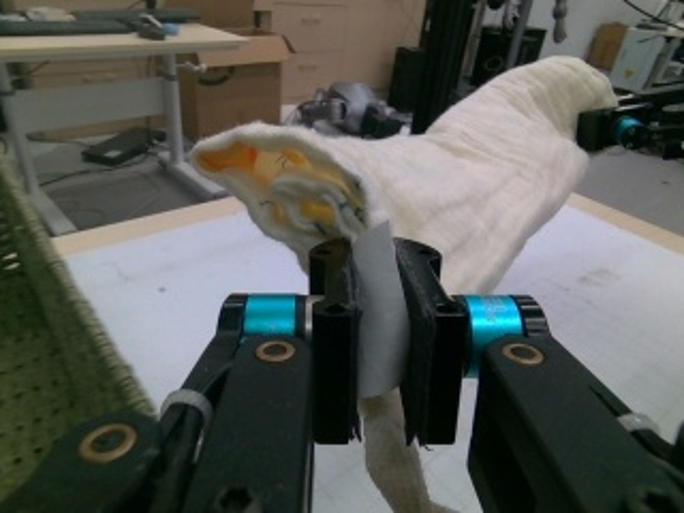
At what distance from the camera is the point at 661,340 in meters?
0.41

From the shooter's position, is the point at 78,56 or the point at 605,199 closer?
the point at 78,56

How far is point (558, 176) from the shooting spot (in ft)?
0.82

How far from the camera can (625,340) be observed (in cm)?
40.1

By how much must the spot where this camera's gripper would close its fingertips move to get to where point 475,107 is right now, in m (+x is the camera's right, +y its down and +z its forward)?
(0.069, -0.090, 0.147)

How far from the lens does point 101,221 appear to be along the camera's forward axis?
1.70 metres

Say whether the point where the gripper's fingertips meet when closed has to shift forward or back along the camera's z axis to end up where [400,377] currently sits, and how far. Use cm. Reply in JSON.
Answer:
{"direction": "back", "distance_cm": 2.2}

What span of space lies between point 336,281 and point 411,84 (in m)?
3.35

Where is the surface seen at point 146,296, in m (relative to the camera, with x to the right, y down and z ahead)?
(-0.164, 0.033, 0.383)

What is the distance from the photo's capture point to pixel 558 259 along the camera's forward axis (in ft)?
1.67

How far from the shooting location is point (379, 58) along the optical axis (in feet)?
10.85

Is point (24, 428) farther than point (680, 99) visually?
No

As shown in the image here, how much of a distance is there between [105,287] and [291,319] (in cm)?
36.0

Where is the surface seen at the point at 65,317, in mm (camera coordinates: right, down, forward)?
(-136, 30, 222)

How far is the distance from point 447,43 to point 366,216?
4.958 ft

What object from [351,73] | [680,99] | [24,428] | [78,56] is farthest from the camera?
[351,73]

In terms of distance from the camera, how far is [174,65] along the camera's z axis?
5.957 feet

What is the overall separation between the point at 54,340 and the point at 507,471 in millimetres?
339

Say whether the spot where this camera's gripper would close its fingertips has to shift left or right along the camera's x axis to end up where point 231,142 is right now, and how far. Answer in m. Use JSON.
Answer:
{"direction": "left", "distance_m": 0.033}

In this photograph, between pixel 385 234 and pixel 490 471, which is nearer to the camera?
pixel 490 471

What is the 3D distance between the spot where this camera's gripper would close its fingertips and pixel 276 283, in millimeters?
311

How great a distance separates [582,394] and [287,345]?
42 mm

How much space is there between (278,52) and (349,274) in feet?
8.63

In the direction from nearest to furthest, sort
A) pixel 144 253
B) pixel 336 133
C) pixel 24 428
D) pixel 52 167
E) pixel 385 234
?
pixel 385 234 → pixel 24 428 → pixel 144 253 → pixel 52 167 → pixel 336 133

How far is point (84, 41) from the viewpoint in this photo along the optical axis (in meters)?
1.31

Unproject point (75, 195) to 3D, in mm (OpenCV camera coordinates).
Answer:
(-1085, -248, 1844)

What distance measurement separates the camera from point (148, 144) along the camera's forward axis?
2284 mm
